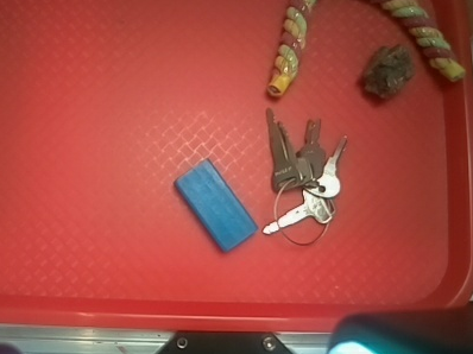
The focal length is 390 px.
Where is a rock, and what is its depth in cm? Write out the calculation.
Pixel: (388, 71)
Endpoints: (370, 92), (407, 49)
Span in the image = sqrt((407 - 370)^2 + (92 - 49)^2) = 57 px
Actual span ≈ 3.8 cm
Distance from the camera = focal length * actual span / span in the image = 390 * 3.8 / 57 = 26.0 cm
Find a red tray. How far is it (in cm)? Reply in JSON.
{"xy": [63, 276], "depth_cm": 28.7}
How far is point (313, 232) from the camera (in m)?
0.289
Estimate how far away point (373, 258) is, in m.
0.289
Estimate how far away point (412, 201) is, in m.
0.292
